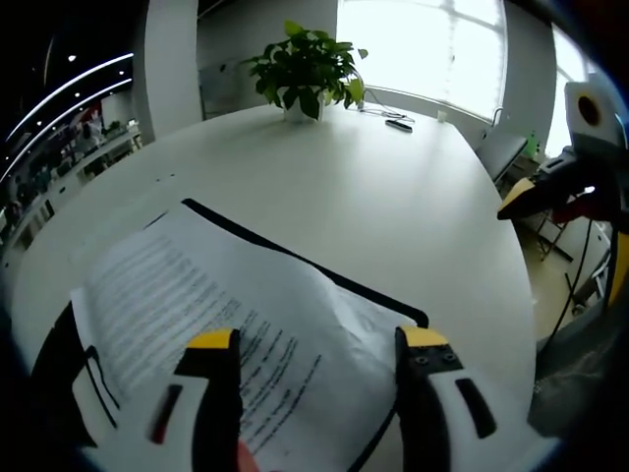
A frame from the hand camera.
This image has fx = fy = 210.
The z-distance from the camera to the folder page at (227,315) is 5.0 in.
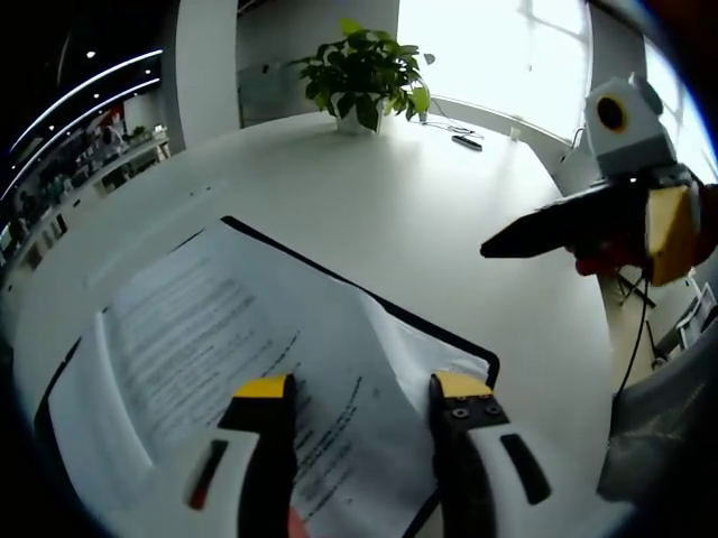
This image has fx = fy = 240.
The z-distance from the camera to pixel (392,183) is 13.2 in.
